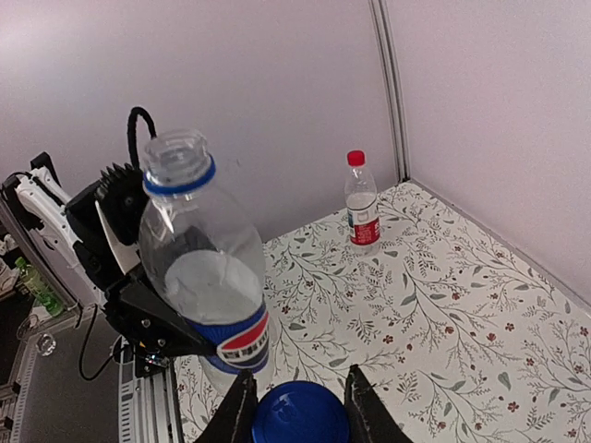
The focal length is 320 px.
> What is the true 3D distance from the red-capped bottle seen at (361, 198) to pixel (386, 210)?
Looks like 207mm.
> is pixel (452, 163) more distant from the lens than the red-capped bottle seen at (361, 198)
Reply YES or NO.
YES
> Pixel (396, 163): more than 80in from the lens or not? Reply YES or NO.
NO
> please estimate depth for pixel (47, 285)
686mm or so.
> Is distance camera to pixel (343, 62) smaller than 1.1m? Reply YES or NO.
YES
